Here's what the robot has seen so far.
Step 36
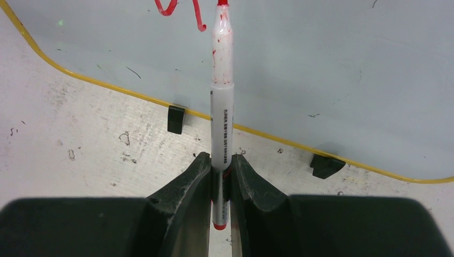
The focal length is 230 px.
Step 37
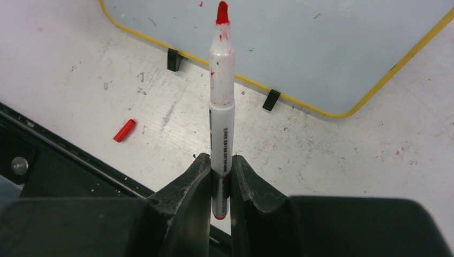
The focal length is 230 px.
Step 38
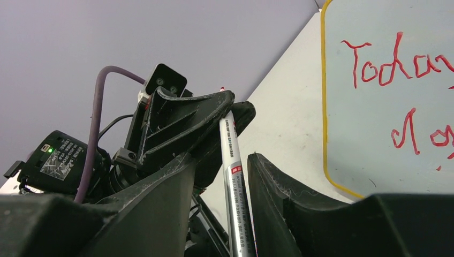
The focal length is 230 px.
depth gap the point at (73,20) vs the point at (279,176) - 42 cm
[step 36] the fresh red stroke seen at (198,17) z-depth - 12 cm
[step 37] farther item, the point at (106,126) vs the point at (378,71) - The point at (106,126)
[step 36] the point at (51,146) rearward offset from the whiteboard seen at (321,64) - 11 cm
